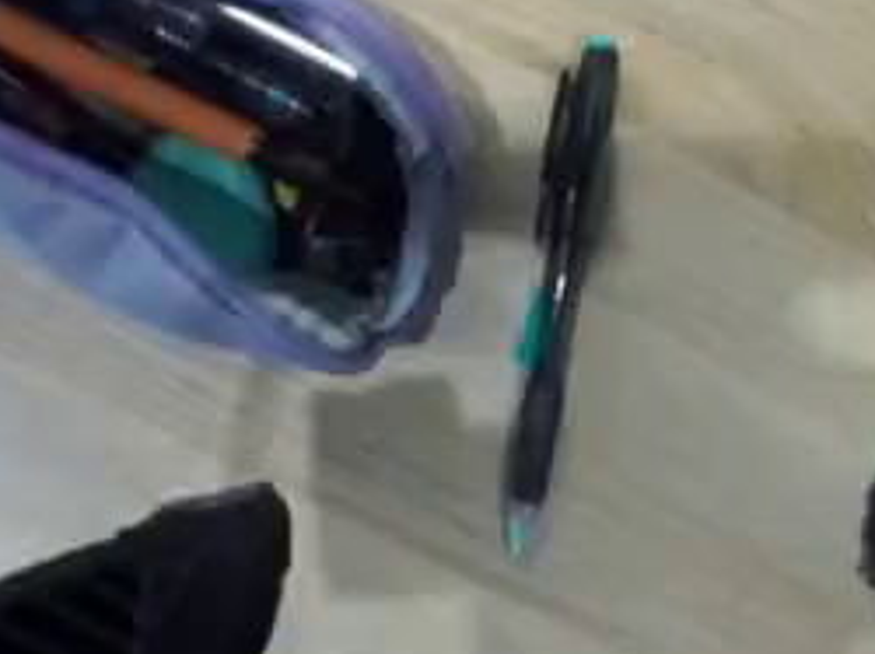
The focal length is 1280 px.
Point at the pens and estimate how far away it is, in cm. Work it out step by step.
Position in the image: (554, 285)
Opposite edges: (522, 559), (594, 36)
Apparent size = √((594 − 522)² + (559 − 36)²) = 528 px
Physical size ≈ 14.8 cm
Distance = focal length × physical size ÷ apparent size = 1280 × 14.8 ÷ 528 = 35.9 cm
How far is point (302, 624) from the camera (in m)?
0.371
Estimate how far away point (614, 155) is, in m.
0.357
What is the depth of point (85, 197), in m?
0.264
